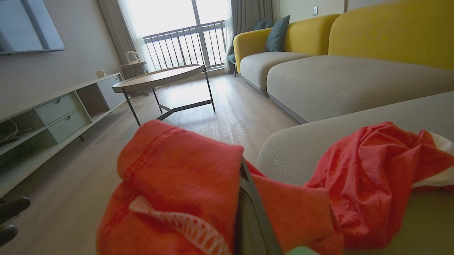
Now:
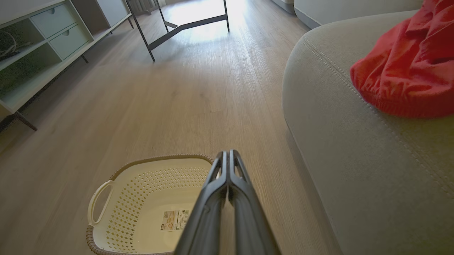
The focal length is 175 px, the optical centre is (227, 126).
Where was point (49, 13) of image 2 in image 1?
[54, 103]
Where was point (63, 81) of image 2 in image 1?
[55, 161]
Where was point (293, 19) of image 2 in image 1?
[268, 100]
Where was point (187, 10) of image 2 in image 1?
[180, 92]
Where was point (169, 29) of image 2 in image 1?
[163, 111]
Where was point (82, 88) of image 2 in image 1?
[72, 170]
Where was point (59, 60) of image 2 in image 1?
[56, 143]
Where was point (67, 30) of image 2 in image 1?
[68, 116]
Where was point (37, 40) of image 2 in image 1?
[38, 126]
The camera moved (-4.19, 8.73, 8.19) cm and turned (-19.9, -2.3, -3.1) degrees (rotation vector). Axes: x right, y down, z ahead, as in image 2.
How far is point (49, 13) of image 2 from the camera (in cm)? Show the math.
In image 1: (54, 103)
Lens distortion: too large to triangulate
Depth ≈ 114.0 cm
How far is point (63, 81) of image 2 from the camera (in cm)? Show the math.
In image 1: (55, 161)
Lens distortion: too large to triangulate
Depth ≈ 144.8 cm
